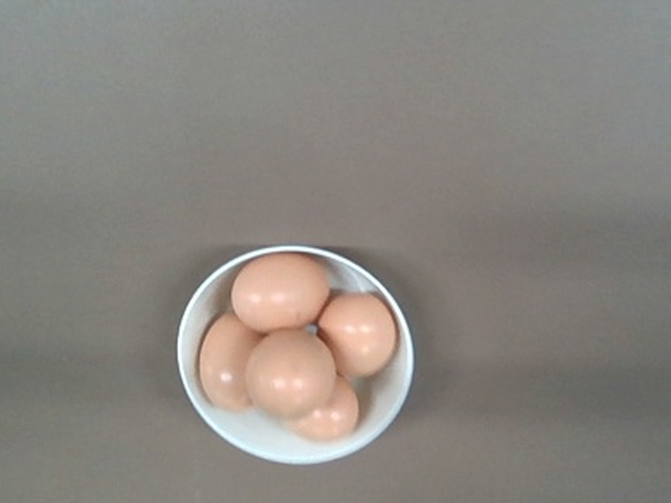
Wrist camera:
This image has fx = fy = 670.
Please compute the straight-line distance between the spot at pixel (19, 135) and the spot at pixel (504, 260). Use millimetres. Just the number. 267
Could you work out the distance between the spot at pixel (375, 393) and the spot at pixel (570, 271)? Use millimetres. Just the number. 127
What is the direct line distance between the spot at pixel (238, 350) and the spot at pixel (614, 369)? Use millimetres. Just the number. 217
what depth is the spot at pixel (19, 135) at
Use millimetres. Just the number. 363
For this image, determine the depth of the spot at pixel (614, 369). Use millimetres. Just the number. 378
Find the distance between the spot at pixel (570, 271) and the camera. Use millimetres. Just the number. 365
